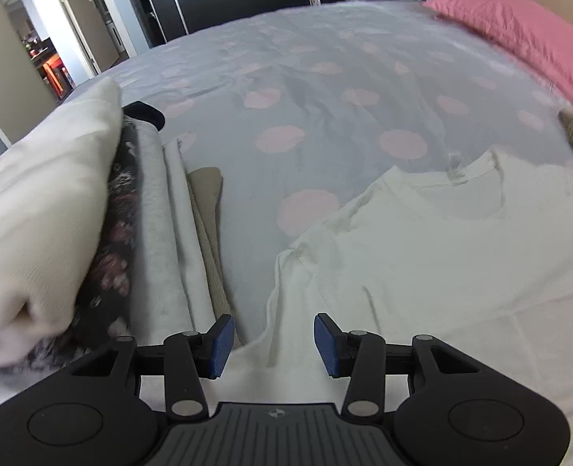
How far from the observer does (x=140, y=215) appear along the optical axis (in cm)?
22.1

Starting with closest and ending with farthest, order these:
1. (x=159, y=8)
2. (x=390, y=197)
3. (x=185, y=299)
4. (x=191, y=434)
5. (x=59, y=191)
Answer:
(x=191, y=434) → (x=59, y=191) → (x=185, y=299) → (x=390, y=197) → (x=159, y=8)

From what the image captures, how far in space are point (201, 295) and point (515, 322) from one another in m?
0.29

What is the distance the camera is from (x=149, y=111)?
335mm

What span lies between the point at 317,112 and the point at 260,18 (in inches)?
33.03

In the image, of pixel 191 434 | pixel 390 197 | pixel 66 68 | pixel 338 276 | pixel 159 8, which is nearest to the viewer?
pixel 191 434

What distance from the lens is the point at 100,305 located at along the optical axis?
0.14 meters

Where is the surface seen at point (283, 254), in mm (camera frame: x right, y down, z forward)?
(-3, 21, 298)

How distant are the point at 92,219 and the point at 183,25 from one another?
2.12m

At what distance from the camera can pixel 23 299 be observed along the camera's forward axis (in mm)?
97

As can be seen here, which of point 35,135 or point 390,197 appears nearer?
point 35,135

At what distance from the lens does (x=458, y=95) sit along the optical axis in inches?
18.40

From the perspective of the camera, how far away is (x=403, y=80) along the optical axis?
51.0 centimetres

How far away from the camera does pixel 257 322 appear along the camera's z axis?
10.44 inches

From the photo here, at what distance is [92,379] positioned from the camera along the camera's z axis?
0.194 feet

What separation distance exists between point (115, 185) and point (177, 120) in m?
0.36

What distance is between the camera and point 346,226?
31.8cm

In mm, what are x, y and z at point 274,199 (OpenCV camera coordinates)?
(-14, -40, 357)

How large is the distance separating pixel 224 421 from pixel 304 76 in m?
0.62

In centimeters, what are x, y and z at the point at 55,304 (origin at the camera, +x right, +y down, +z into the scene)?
(-10.4, 3.1, 10.4)

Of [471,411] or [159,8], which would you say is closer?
[471,411]

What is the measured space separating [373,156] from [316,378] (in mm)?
284

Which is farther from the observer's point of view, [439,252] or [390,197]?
[390,197]
